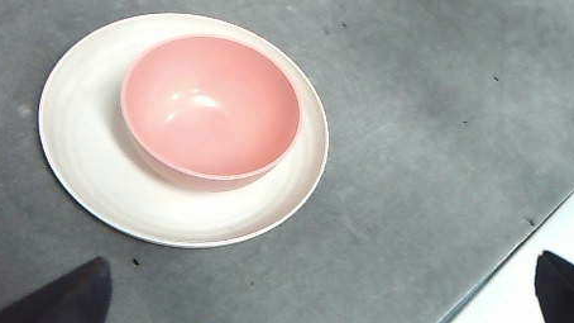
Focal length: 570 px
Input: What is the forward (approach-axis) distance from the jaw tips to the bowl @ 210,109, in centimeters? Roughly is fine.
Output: 32 centimeters
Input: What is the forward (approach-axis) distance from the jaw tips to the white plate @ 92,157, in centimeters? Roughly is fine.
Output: 26 centimeters
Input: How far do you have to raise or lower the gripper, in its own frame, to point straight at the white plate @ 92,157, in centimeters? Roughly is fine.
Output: 8 centimeters down
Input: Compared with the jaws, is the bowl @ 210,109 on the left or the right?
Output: left
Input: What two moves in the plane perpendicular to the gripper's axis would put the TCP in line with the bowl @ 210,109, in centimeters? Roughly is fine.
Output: 9 centimeters left, then 7 centimeters down
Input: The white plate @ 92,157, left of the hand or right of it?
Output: left
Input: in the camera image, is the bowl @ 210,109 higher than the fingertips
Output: yes
